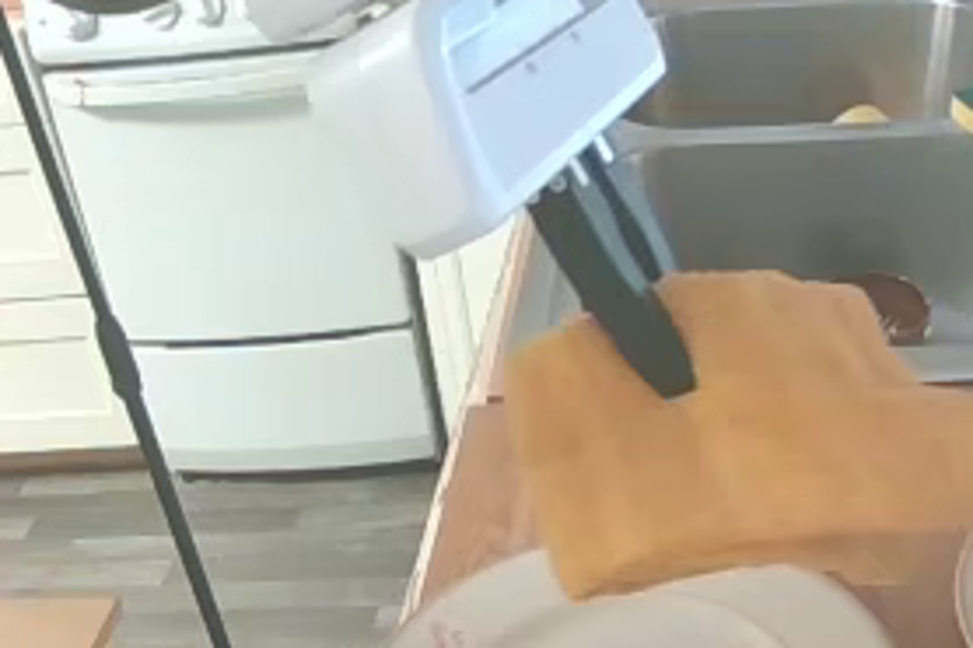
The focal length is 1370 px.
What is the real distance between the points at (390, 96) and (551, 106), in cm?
7.8
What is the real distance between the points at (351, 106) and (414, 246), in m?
0.047
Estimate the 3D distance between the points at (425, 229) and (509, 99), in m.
0.058
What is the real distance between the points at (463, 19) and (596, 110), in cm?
7.8
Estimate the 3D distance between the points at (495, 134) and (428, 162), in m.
0.032
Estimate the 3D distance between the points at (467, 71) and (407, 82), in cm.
3.7
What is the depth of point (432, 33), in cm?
41.1
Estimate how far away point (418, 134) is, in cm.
41.2
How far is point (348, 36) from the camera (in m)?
0.420
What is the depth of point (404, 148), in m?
0.416
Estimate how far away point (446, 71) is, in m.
0.420
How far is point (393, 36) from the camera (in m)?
0.408
